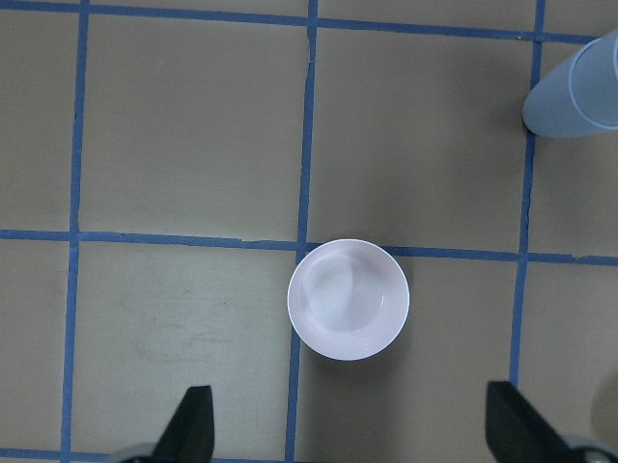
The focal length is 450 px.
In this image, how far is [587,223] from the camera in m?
0.49

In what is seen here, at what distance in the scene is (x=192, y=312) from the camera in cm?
48.0

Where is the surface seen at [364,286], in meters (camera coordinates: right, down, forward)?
(0.057, 0.058, 0.480)

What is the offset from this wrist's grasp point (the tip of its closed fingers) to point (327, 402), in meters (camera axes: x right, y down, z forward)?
(0.005, 0.127, 0.326)

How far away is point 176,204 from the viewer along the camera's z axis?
0.48 metres

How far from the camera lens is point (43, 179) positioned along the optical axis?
47.2 cm

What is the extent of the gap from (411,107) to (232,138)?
0.638 ft

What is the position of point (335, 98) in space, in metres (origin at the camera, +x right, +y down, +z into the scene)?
(0.026, -0.143, 0.477)

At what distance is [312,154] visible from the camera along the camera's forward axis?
47.9 cm

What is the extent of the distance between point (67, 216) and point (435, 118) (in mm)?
406

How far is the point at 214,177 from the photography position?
477 millimetres

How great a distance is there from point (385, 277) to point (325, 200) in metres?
0.10

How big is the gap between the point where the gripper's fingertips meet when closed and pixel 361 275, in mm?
321

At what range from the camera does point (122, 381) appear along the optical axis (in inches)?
18.89

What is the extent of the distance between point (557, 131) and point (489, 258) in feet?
0.47

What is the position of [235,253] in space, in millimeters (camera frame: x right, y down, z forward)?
(-82, 21, 479)

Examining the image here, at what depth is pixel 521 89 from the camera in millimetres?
482

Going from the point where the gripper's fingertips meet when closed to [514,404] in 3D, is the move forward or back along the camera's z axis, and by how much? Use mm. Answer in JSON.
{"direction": "back", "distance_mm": 32}

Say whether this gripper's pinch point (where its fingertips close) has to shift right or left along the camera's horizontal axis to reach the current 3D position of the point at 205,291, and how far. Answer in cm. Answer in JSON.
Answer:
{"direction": "left", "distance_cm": 12.6}

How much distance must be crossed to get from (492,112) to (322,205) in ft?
0.69

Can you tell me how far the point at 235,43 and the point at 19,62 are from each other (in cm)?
22.7

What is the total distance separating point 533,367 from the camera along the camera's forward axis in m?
0.49
